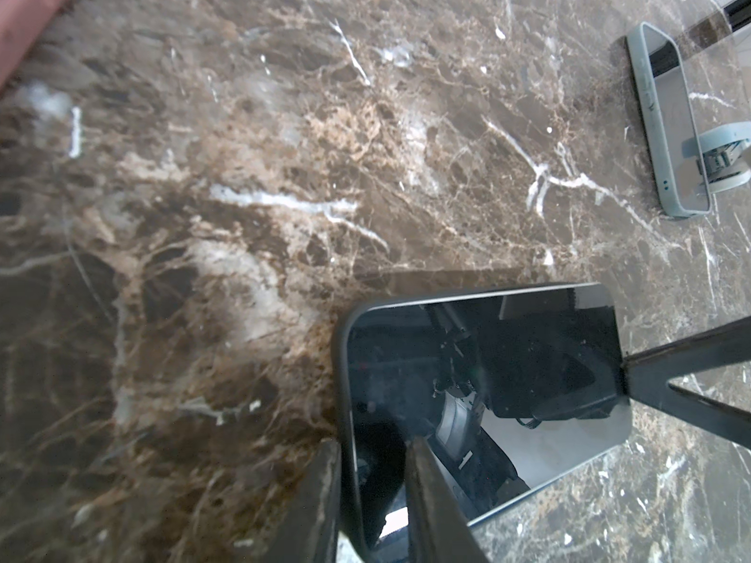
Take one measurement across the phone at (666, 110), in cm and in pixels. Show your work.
Physical size: about 15.2 cm
Opposite edges: (648, 23), (689, 216)
Apparent size = sqrt((689 - 648)^2 + (216 - 23)^2) = 197 px
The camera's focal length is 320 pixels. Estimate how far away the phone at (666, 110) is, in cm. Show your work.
Distance from the camera = focal length * physical size / apparent size = 320 * 15.2 / 197 = 24.7 cm
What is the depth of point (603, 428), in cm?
15.0
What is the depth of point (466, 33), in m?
0.16
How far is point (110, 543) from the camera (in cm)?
7.2
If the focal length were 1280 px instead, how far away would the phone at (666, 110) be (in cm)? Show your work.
Distance from the camera = focal length * physical size / apparent size = 1280 * 15.2 / 197 = 98.8 cm
